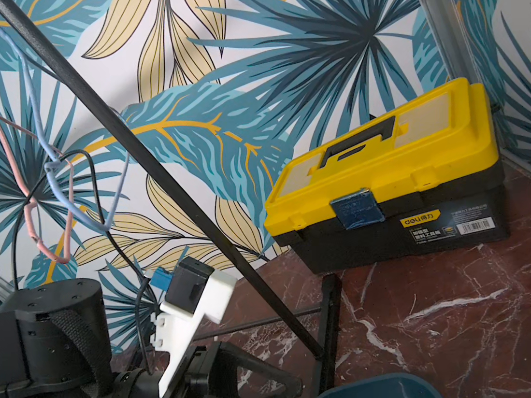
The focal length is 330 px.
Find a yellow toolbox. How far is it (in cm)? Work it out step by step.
Location: (398, 190)
Edge pixels: (266, 203), (498, 155)
Size in the image = √((498 − 266)² + (203 − 155)²) = 237 px
Physical size ≈ 34.3 cm
Distance from the camera = focal length × physical size / size in the image = 330 × 34.3 / 237 = 47.8 cm
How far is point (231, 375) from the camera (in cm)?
29.8
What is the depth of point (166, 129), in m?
0.708
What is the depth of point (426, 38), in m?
0.593
